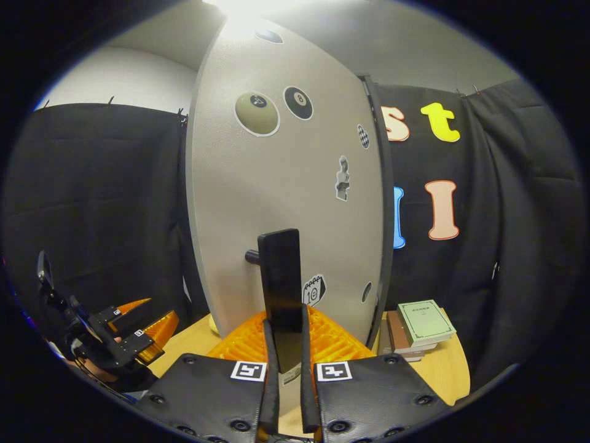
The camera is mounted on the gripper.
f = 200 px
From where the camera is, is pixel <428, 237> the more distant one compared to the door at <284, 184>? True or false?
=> true
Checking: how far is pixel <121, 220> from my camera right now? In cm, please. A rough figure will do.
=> Around 61 centimeters.
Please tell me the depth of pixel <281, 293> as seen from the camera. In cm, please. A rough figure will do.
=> Pixel <281, 293> sits about 11 centimeters away.
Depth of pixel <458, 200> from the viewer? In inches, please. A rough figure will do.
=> Roughly 27 inches from the viewpoint.
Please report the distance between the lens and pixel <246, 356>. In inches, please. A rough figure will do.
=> The camera is 3 inches from pixel <246, 356>.
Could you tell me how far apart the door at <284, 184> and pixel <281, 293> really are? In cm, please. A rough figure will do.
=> Best guess: 9 centimeters.
